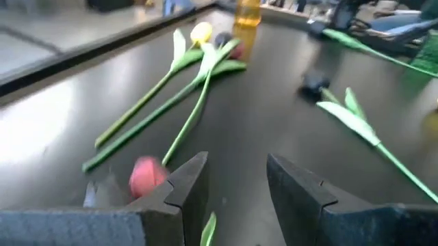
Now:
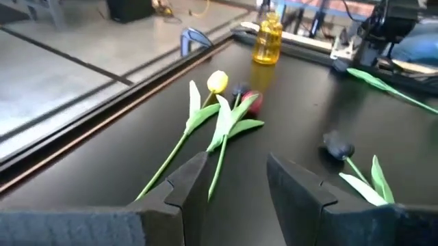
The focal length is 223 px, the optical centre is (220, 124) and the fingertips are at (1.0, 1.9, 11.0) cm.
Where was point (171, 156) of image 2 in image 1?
[156, 87]
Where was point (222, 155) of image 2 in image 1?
[205, 89]
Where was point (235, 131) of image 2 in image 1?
[218, 69]
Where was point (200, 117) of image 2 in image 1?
[185, 59]
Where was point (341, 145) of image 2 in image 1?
[318, 78]
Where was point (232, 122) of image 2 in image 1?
[216, 60]
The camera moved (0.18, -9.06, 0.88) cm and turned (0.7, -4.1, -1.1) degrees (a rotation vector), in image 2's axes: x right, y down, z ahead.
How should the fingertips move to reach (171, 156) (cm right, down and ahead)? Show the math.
In image 1: (156, 87)
Lens distortion: small
Corrected for the turn = (156, 87) rotated by (-0.7, 4.1, 1.1) degrees = (174, 89)
Shift in y = 89 - 156 = -67 px
Pixels from centre = 89 - 124 = -35 px
Depth = (focal length * move down - pixels from centre * move ahead) / shift = (223 * (-9.06) - (-35) * 0.88) / (-67) = (-2020.38 - (-30.8)) / (-67) = -1989.58 / (-67) = 29.7 cm
Right of the camera = (x - centre x) * depth / focal length = (171 - 220) * 29.7 / 223 = -6.5 cm
Down from the camera = (y - centre y) * depth / focal length = (156 - 124) * 29.7 / 223 = 4.3 cm
From the fingertips = (right, down, depth) - fingertips = (-6.5, 4.3, 29.7) - (1.0, 1.9, 11.0) = (-7.5, 2.4, 18.7) cm
Between the fingers? no
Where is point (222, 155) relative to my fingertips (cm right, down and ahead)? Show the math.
In image 1: (205, 89)
Lens distortion: small
Corrected for the turn = (205, 89) rotated by (-0.7, 4.1, 1.1) degrees = (222, 92)
Shift in y = 92 - 155 = -63 px
Pixels from centre = 92 - 124 = -32 px
Depth = (focal length * move down - pixels from centre * move ahead) / shift = (223 * (-9.06) - (-32) * 0.88) / (-63) = (-2020.38 - (-28.16)) / (-63) = -1992.22 / (-63) = 31.6 cm
Right of the camera = (x - centre x) * depth / focal length = (222 - 220) * 31.6 / 223 = 0.3 cm
Down from the camera = (y - centre y) * depth / focal length = (155 - 124) * 31.6 / 223 = 4.4 cm
From the fingertips = (right, down, depth) - fingertips = (0.3, 4.4, 31.6) - (1.0, 1.9, 11.0) = (-0.7, 2.5, 20.6) cm
Between the fingers? no
